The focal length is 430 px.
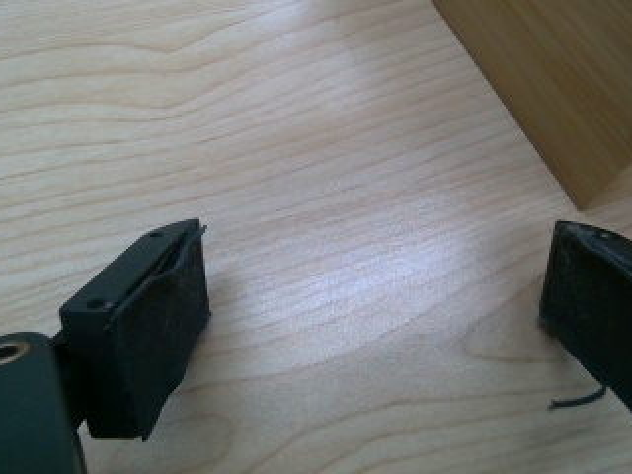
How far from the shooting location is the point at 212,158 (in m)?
0.124

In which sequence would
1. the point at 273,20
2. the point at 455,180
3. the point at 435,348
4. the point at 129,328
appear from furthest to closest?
the point at 273,20
the point at 455,180
the point at 435,348
the point at 129,328

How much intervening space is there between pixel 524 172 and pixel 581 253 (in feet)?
0.157

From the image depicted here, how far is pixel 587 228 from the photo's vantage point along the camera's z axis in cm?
8.1

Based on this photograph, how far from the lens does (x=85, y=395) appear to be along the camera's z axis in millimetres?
65

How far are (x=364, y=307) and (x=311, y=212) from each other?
0.029 meters

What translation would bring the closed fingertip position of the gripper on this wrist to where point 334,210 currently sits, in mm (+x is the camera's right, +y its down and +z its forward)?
(-9, -15, 2)

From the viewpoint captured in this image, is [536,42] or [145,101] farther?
[145,101]

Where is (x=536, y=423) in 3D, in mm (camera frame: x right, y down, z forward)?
(47, 40, 89)

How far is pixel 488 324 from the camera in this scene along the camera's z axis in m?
0.100

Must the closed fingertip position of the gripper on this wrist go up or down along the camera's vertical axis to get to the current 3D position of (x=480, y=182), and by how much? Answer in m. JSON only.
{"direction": "up", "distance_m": 0.023}

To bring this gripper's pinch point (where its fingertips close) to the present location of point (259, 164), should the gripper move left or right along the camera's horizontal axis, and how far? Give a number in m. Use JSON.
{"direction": "left", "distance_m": 0.030}

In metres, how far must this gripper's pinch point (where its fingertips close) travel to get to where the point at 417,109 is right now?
0.052

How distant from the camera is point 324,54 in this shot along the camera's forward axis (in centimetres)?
14.1

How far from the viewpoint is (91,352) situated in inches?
2.45

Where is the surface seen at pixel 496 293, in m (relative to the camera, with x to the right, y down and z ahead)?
(0.044, 0.014, 0.103)

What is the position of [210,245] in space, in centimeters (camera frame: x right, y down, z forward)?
(-2.7, 0.2, 11.2)

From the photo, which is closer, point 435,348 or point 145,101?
point 435,348

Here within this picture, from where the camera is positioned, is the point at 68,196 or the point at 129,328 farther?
the point at 68,196

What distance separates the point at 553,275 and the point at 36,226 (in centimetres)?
12.7

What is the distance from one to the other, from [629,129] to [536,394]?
0.200 feet

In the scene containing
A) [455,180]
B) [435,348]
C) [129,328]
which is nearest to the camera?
[129,328]

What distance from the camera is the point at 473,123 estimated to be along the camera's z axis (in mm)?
126

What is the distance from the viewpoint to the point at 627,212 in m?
0.110

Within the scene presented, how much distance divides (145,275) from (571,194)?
0.106 meters

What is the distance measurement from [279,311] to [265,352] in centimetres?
1.0

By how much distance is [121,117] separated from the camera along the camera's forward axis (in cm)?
13.2
